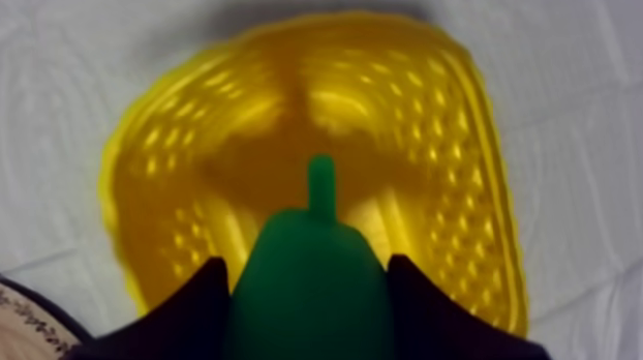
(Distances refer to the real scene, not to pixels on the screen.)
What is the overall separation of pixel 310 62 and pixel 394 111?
0.061m

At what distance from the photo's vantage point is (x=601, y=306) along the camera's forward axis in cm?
30.1

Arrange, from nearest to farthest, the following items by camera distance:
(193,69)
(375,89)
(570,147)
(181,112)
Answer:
(193,69) < (181,112) < (375,89) < (570,147)

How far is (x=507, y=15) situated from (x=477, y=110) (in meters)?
0.149

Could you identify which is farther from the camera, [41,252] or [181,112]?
[41,252]

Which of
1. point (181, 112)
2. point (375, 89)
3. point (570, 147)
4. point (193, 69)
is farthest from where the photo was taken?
point (570, 147)

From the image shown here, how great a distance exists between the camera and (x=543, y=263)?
290 mm

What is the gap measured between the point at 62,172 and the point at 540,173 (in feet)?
1.208

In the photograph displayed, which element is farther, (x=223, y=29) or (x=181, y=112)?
(x=223, y=29)

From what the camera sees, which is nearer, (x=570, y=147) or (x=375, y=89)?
(x=375, y=89)

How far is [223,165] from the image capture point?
264 millimetres

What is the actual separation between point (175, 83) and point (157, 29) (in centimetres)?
12.6

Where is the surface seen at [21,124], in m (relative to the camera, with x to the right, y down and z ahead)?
(-0.239, -0.044, 0.252)

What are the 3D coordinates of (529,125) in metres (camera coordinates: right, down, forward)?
(0.160, -0.042, 0.278)

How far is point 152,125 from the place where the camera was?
0.167 metres

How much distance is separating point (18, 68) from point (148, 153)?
194 millimetres

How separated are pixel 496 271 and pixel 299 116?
0.515 ft

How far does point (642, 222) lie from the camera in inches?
11.65

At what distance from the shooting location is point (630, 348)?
1.025 feet

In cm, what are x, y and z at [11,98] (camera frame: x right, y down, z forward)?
(-25.0, -6.5, 24.9)

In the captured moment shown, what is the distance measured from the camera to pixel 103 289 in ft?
0.885

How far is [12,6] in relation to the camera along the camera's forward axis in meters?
0.240

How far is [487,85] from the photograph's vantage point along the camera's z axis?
27.2 centimetres
